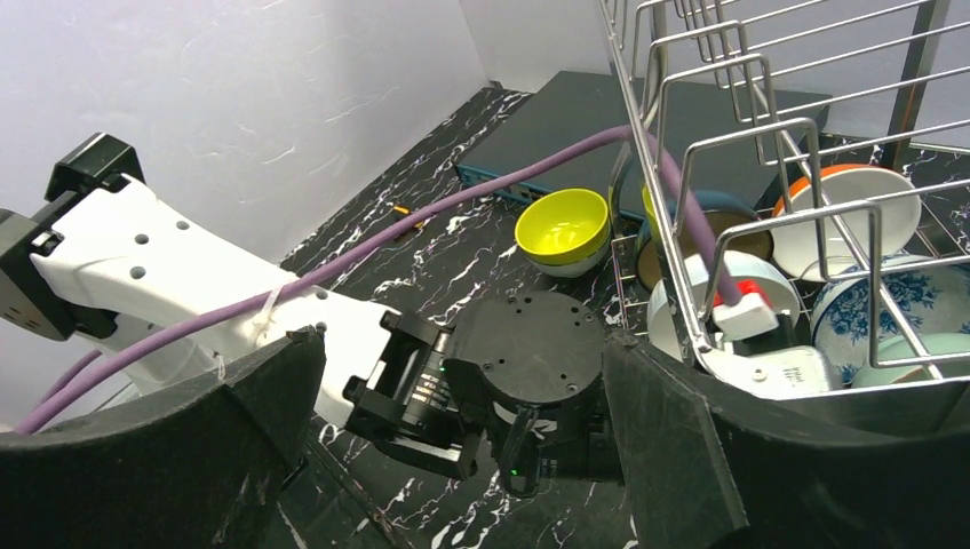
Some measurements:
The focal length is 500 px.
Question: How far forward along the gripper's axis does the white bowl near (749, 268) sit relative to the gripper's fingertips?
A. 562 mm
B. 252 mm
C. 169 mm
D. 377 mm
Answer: C. 169 mm

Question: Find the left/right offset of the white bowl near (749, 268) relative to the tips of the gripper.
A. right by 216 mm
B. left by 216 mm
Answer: A. right by 216 mm

